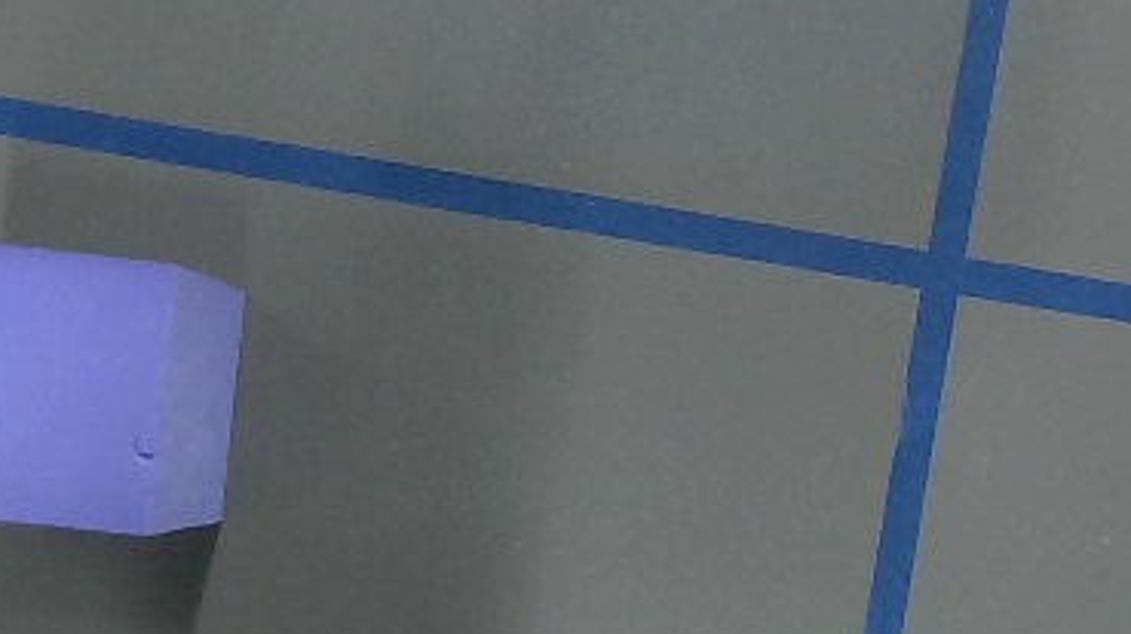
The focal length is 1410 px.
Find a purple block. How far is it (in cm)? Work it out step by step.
Location: (56, 384)
Opposite edges: (44, 523), (74, 255)
Apparent size = √((74 - 44)² + (523 - 255)²) = 270 px
True size ≈ 5.9 cm
Distance from the camera = focal length · true size / apparent size = 1410 · 5.9 / 270 = 30.8 cm
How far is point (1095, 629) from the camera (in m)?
0.371
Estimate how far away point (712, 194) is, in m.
0.372
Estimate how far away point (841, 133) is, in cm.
37.3
